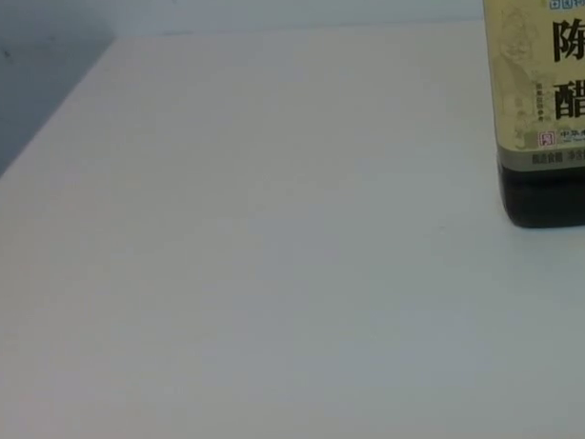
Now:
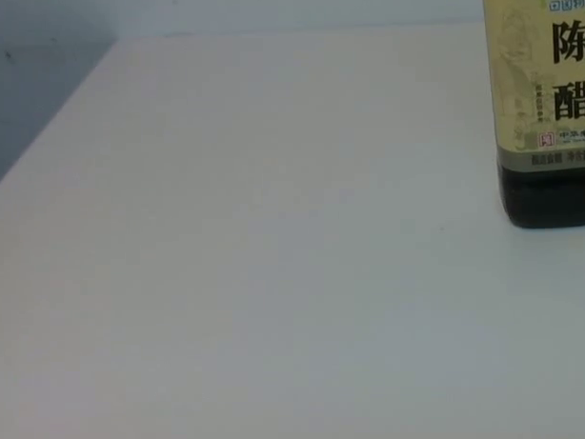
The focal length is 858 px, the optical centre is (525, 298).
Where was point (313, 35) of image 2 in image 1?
[313, 34]
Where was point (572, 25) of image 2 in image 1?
[572, 23]
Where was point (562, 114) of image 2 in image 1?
[563, 113]
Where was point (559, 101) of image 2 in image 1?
[560, 100]
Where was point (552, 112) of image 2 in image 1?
[552, 111]
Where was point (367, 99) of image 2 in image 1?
[366, 98]
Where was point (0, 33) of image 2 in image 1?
out of view
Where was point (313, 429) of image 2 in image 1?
[312, 431]
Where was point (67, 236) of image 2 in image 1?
[64, 236]
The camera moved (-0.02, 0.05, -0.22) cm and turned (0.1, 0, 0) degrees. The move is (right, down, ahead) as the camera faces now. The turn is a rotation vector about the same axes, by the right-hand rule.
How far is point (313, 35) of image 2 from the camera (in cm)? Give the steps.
Match in image 1: (313, 34)
Lens distortion: small
Corrected for the turn = (313, 34) rotated by (-0.1, 0, 0) degrees = (313, 36)
Parallax in y = 36 - 35 = 1 px, too small to triangulate
Depth: about 56.7 cm
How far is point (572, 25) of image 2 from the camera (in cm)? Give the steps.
Match in image 1: (572, 23)
Lens distortion: small
Corrected for the turn = (572, 23) rotated by (-0.1, 0, 0) degrees = (572, 25)
Parallax in x = 572 - 572 = 0 px, too small to triangulate
Depth: about 33.4 cm
